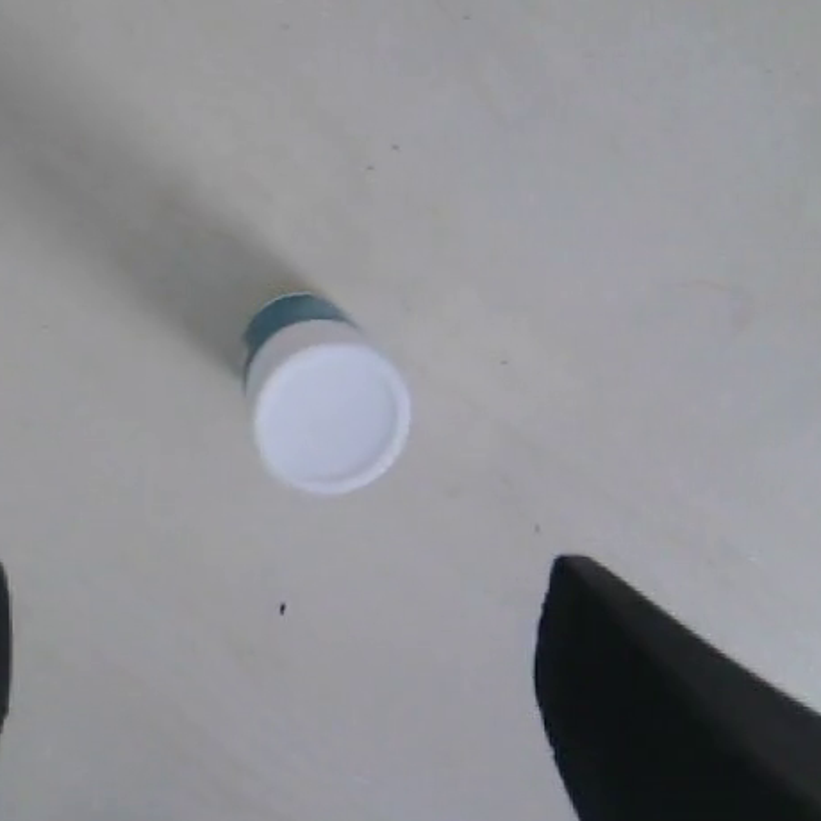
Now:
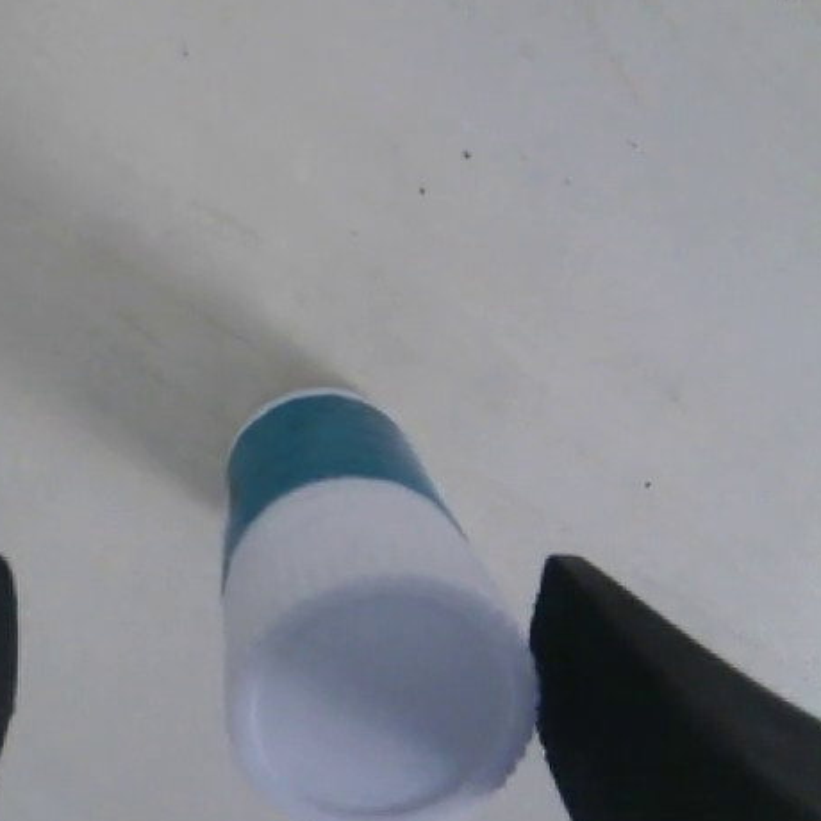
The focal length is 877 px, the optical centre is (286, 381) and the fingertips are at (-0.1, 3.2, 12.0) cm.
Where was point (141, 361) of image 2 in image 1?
[193, 273]
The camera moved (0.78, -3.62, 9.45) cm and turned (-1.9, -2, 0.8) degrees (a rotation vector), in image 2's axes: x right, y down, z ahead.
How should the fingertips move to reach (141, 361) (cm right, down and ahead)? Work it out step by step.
Match in image 1: (193, 273)
Lens distortion: small
Without the rotation = (193, 273) rotated by (1.9, 2, -0.8) degrees = (222, 245)
Disparity in y = 245 − 361 = -116 px
Pixels from centre = 245 − 381 = -136 px
Depth = (focal length × move down − pixels from centre × move ahead) ÷ disparity = (877 × (-3.62) − (-136) × 9.45) ÷ (-116) = (-3174.74 − (-1285.2)) ÷ (-116) = -1889.54 ÷ (-116) = 16.3 cm
Right of the camera = (x − centre x) × depth ÷ focal length = (141 − 286) × 16.3 ÷ 877 = -2.7 cm
Down from the camera = (y − centre y) × depth ÷ focal length = (361 − 381) × 16.3 ÷ 877 = -0.4 cm
Offset = (right, down, depth) − fingertips = (-2.7, -0.4, 16.3) − (-0.1, 3.2, 12.0) = (-2.6, -3.6, 4.3) cm
If I closed now, would that point be between the fingertips? no
